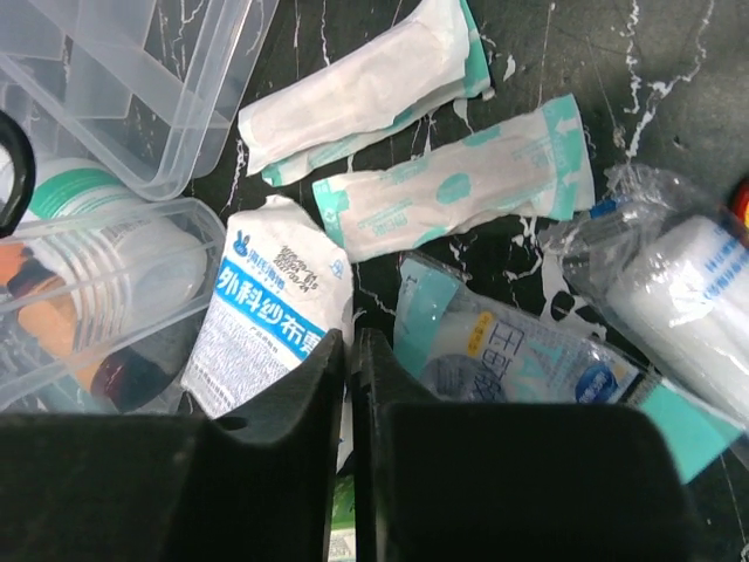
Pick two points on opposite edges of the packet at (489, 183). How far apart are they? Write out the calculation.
Physical span ≈ 8.4 cm
Endpoints: (332, 238), (585, 151)
Apparent span = √((585 − 332)² + (238 − 151)²) = 268 px
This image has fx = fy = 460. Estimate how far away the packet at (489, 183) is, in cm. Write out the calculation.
Depth = focal length × physical span ÷ apparent span = 460 × 8.4 ÷ 268 = 14.4 cm
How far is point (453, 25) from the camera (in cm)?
12.3
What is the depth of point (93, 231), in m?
0.153
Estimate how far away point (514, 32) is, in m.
0.124
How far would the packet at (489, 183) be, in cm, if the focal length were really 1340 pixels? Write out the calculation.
Depth = focal length × physical span ÷ apparent span = 1340 × 8.4 ÷ 268 = 42.0 cm
